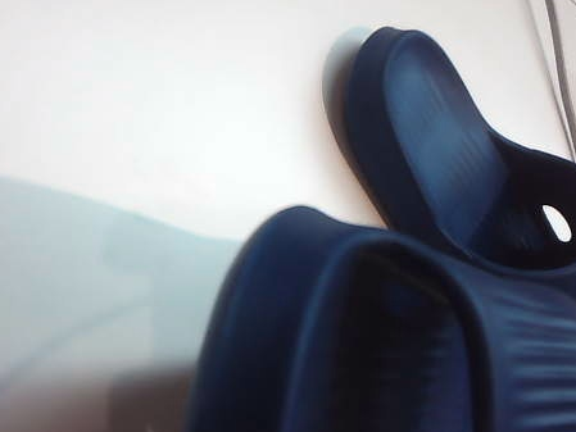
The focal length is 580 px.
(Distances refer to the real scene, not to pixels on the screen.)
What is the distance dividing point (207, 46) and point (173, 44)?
1.8 centimetres

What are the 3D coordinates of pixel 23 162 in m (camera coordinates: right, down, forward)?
(-0.088, -0.018, 0.197)

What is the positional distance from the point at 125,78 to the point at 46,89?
3.2cm

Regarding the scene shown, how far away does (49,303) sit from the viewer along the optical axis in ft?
0.64

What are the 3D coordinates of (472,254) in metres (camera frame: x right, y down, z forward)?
(0.099, 0.021, 0.312)

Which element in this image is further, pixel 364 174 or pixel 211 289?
pixel 364 174

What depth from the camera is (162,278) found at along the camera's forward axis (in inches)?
8.85

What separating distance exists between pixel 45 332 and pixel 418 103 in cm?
22.1

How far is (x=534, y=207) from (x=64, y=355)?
29.7cm

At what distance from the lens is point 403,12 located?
1.199 ft

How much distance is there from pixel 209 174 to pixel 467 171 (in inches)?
6.75

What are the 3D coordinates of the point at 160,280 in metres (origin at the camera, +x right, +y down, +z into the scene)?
(-0.049, 0.025, 0.225)

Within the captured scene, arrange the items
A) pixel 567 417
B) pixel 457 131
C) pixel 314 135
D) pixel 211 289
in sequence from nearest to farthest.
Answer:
pixel 567 417 < pixel 211 289 < pixel 314 135 < pixel 457 131

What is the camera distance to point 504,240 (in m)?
0.36

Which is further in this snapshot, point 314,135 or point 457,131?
point 457,131

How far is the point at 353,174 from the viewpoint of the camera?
0.31 m

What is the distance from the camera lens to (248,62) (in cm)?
27.3

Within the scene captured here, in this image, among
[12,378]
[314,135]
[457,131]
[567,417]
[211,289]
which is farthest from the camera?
[457,131]

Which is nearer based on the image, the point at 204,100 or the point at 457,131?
the point at 204,100

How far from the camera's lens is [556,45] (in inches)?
19.77

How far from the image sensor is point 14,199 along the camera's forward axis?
0.19 m

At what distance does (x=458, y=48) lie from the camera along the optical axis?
0.41 metres

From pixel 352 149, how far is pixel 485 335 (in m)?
0.21
